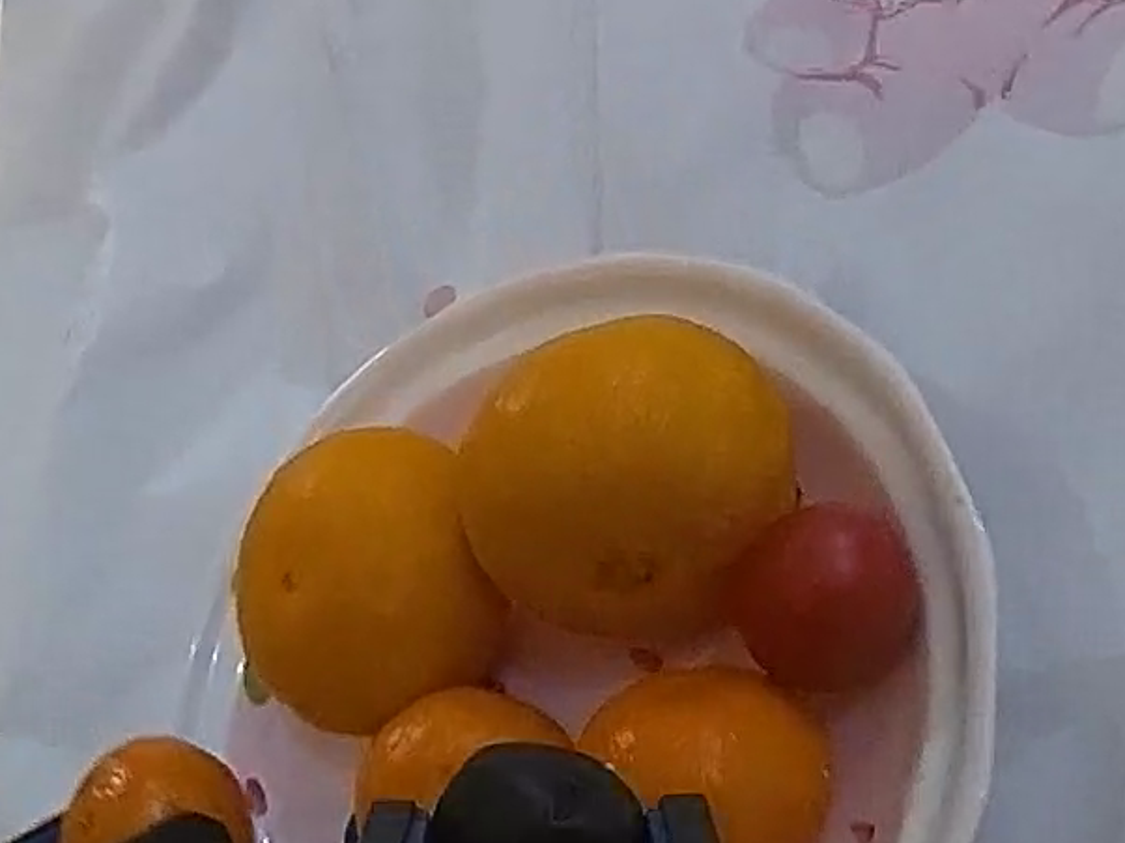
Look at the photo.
Q1. need width of the small red round fruit seen at (826, 593)
Give it in centimeters. Leave out the unit.
A1. 3.1

Q2. Report the depth value at the small red round fruit seen at (826, 593). Give it in centimeters. Leave out the unit.
A2. 18.0

